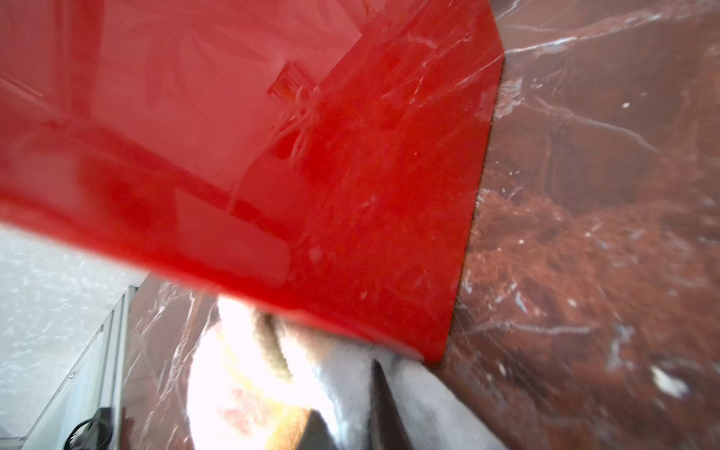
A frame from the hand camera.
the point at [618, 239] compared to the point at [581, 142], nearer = The point at [618, 239].
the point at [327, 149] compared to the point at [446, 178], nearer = The point at [327, 149].
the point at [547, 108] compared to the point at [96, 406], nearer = The point at [547, 108].
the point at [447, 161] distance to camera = 11.8 centimeters.
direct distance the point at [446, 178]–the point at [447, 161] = 0.7 centimeters.
